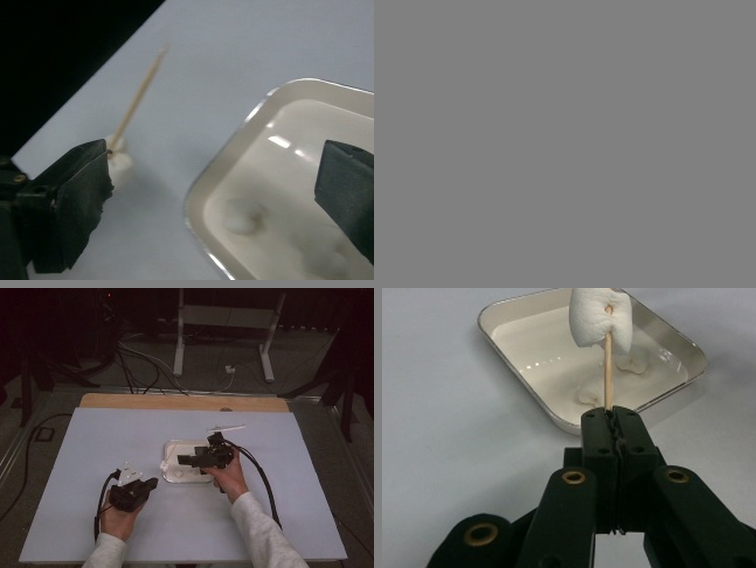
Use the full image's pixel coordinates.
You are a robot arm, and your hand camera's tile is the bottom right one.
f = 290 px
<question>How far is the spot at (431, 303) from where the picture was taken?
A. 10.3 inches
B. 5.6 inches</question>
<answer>A. 10.3 inches</answer>
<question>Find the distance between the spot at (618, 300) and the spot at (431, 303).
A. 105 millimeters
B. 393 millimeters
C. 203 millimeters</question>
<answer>C. 203 millimeters</answer>
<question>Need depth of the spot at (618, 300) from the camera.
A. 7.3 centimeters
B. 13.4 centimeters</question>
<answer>B. 13.4 centimeters</answer>
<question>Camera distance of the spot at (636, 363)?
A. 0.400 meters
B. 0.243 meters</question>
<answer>B. 0.243 meters</answer>
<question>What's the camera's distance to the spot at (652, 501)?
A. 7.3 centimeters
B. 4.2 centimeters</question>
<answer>A. 7.3 centimeters</answer>
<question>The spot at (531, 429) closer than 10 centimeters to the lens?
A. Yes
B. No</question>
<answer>B. No</answer>
